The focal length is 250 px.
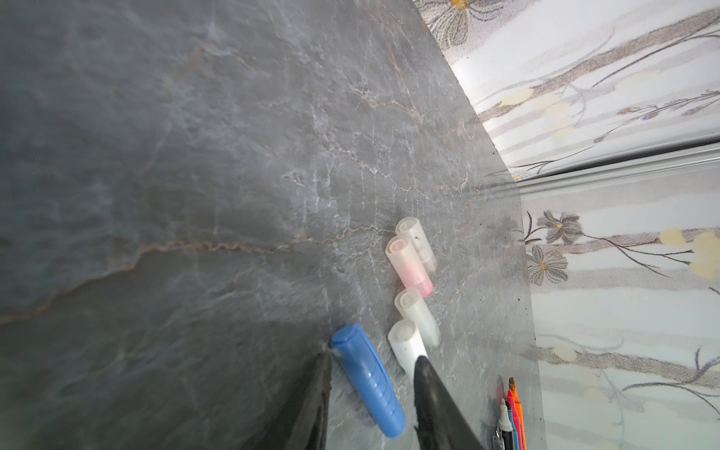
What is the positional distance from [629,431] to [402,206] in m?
0.796

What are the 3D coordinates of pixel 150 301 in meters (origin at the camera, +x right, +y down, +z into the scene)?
(-0.051, 0.018, 0.060)

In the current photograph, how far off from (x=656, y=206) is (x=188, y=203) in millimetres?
860

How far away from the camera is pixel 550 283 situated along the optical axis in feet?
2.178

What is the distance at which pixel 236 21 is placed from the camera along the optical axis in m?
0.085

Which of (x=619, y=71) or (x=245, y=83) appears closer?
(x=245, y=83)

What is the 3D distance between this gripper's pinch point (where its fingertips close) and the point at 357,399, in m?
0.027

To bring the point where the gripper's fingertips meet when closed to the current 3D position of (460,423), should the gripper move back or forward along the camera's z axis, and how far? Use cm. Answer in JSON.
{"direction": "back", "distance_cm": 3.1}

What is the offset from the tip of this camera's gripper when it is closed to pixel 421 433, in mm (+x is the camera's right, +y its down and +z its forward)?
(19, 16, -10)

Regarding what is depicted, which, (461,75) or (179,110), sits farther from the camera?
(461,75)

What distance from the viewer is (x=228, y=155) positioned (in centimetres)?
7.8

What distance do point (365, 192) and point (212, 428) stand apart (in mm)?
101

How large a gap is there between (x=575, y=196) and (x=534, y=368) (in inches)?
16.65

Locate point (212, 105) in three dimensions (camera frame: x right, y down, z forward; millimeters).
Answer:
(-46, -33, 76)

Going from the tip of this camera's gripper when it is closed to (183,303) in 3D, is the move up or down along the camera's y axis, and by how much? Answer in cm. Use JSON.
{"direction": "up", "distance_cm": 3.1}

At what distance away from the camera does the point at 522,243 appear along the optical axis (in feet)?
1.886

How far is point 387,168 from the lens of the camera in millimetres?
152

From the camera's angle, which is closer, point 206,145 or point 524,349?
point 206,145

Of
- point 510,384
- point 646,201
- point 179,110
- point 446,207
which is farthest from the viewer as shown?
point 646,201

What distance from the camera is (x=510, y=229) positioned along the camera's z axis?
470mm

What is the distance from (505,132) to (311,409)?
0.552 metres

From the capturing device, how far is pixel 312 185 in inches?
4.08

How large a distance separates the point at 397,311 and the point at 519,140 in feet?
1.715

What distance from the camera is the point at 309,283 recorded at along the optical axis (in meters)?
0.097

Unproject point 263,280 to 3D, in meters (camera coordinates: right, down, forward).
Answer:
(-0.034, 0.018, 0.082)

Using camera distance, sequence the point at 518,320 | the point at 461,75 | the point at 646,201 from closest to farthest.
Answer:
the point at 461,75, the point at 518,320, the point at 646,201

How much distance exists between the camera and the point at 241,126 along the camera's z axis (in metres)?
0.082
